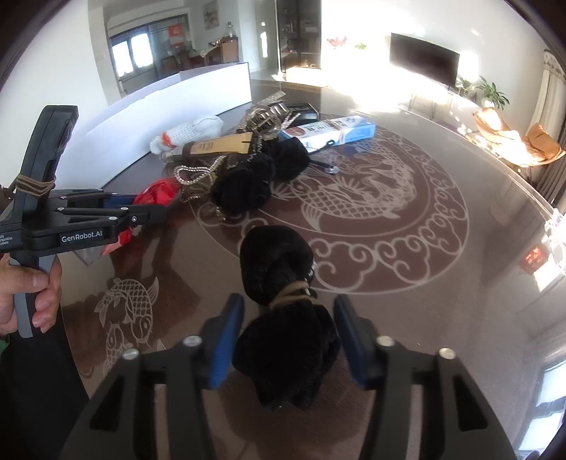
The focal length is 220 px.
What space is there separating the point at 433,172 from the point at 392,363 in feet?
0.920

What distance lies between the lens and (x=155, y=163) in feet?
0.924

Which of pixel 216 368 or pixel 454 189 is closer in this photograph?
pixel 216 368

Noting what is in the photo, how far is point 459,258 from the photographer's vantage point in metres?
0.158

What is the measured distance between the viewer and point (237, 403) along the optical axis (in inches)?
4.12

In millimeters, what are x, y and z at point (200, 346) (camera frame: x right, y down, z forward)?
(-33, 40, 72)

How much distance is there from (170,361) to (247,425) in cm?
7.9

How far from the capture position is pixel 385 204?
20.2 cm

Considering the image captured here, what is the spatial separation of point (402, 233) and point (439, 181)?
13.1cm

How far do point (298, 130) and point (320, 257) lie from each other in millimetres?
181

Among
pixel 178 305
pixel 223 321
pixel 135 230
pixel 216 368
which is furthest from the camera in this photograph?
pixel 135 230

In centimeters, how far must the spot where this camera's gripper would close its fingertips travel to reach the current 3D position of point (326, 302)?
3.2

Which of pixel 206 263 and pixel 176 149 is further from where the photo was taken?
pixel 176 149

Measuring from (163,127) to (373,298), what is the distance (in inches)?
14.93

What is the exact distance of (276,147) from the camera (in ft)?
0.644

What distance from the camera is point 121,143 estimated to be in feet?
0.764

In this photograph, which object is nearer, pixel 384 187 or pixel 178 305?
pixel 178 305

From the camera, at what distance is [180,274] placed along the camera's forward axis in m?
0.163

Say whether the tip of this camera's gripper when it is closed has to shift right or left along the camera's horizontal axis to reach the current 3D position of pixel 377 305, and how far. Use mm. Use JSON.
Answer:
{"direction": "right", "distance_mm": 64}

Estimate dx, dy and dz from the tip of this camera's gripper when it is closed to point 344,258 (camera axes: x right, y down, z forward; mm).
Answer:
(44, -24, 37)

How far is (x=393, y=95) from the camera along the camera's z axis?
6.715ft

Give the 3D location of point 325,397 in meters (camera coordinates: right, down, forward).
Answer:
(0.024, 0.095, 0.106)

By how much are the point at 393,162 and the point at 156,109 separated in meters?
0.363

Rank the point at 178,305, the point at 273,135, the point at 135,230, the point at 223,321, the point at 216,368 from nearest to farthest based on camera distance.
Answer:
1. the point at 216,368
2. the point at 223,321
3. the point at 178,305
4. the point at 135,230
5. the point at 273,135

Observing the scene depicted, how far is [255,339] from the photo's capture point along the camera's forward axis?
9.9cm

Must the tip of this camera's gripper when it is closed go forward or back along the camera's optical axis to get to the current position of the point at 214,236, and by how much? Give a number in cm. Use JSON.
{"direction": "forward", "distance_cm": 5.6}

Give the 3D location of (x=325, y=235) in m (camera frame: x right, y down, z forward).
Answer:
(0.033, -0.006, 0.182)
